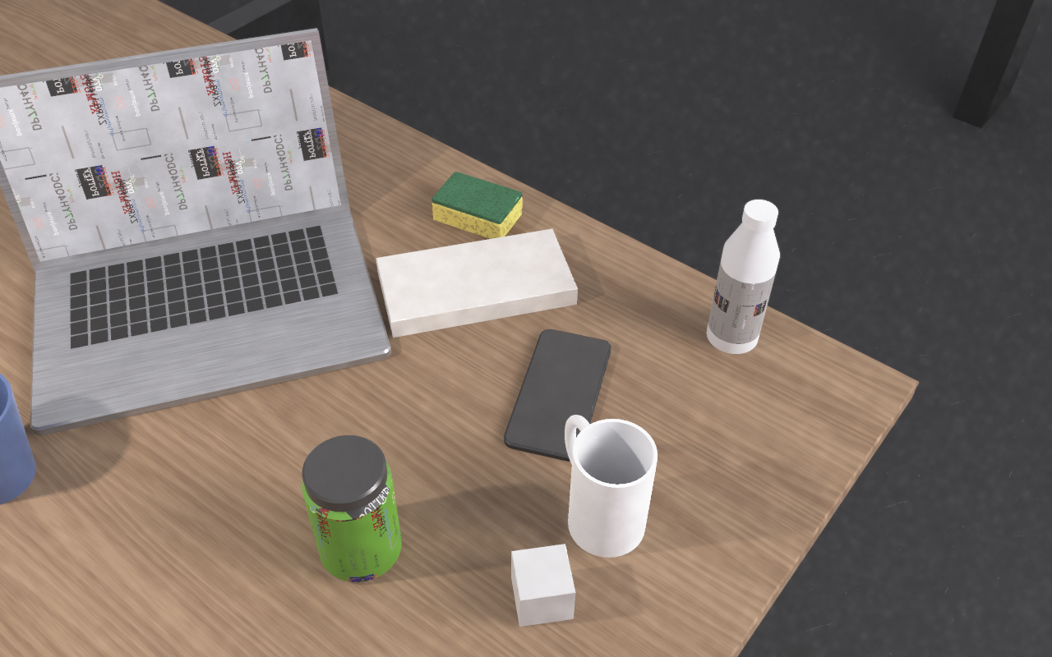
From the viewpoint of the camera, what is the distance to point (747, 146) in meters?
2.787

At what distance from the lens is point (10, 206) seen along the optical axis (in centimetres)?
101.4

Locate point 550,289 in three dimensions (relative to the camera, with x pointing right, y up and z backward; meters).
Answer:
(0.025, 0.040, -1.027)

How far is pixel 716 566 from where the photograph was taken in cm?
83.7

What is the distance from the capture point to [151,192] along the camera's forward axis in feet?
3.443

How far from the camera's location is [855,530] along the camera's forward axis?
1.944 m

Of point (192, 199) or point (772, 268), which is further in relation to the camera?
point (192, 199)

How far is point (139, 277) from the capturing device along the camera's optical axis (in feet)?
3.443

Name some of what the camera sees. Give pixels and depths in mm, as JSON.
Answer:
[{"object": "laptop", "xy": [183, 227], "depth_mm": 1081}, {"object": "cube", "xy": [542, 585], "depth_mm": 776}]

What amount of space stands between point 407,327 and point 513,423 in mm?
159

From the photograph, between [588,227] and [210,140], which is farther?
[588,227]

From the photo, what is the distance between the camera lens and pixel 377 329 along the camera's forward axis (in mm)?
1003

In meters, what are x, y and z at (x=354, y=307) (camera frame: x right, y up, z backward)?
(-0.175, 0.021, -1.024)

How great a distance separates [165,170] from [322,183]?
162mm

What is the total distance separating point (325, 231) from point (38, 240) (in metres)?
0.293

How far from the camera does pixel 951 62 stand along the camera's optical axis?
309.2 cm

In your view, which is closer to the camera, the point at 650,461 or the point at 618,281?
the point at 650,461

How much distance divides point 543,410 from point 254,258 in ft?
1.206
